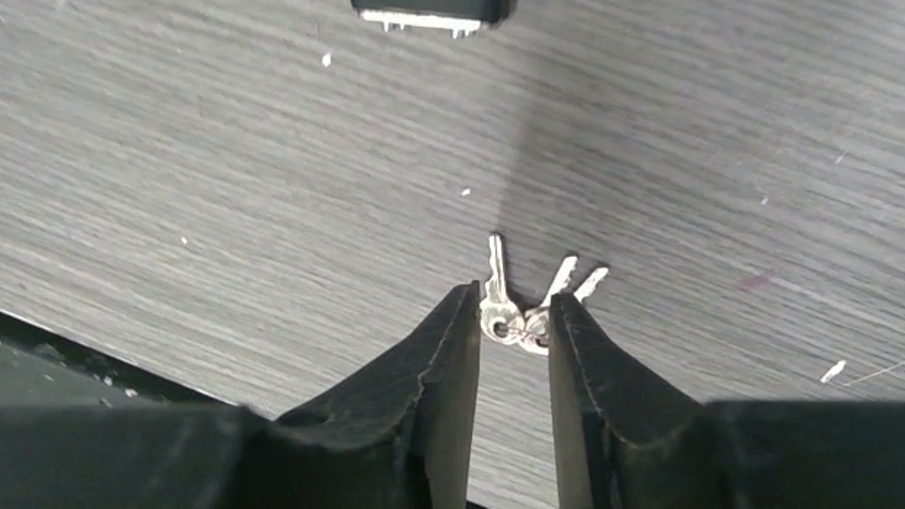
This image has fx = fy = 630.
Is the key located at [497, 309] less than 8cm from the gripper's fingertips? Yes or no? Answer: yes
